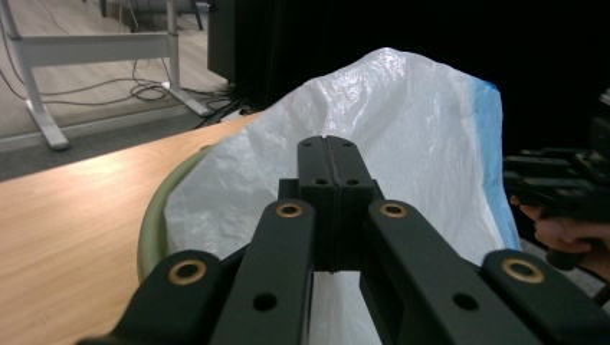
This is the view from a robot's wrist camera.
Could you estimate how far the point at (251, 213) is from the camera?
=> Roughly 15.6 centimetres.
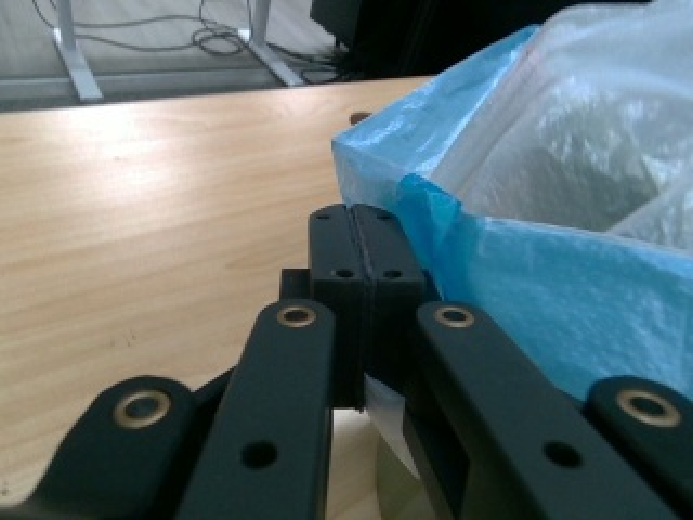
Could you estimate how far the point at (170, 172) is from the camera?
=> Roughly 35.4 centimetres.
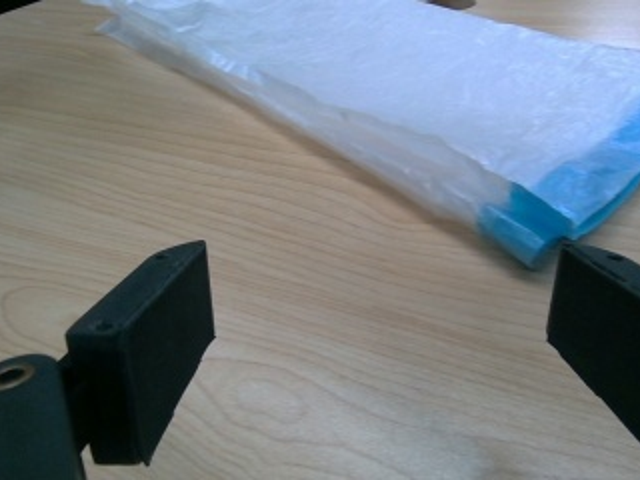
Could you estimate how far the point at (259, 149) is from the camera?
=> Roughly 25.3 centimetres.
